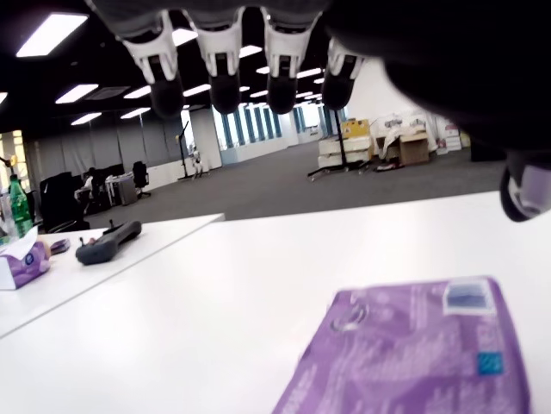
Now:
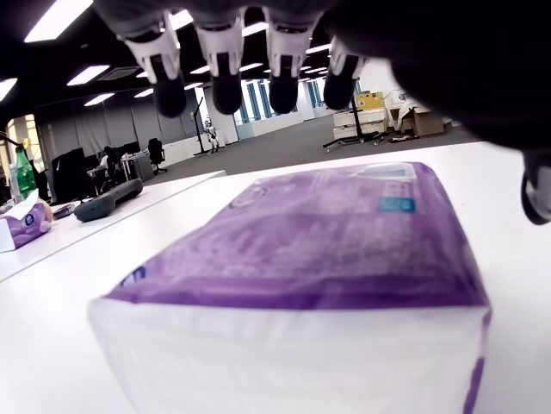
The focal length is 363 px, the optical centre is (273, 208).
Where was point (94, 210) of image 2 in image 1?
[97, 255]
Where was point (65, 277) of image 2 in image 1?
[85, 338]
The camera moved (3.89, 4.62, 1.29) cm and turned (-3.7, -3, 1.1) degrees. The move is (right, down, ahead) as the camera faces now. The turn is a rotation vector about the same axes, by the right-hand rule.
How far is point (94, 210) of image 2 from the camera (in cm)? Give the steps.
Same point in image 1: (97, 255)
Lens distortion: too large to triangulate
Depth ≈ 59.6 cm
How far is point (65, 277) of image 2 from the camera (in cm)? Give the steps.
Same point in image 1: (85, 338)
Lens distortion: too large to triangulate
Depth ≈ 31.4 cm
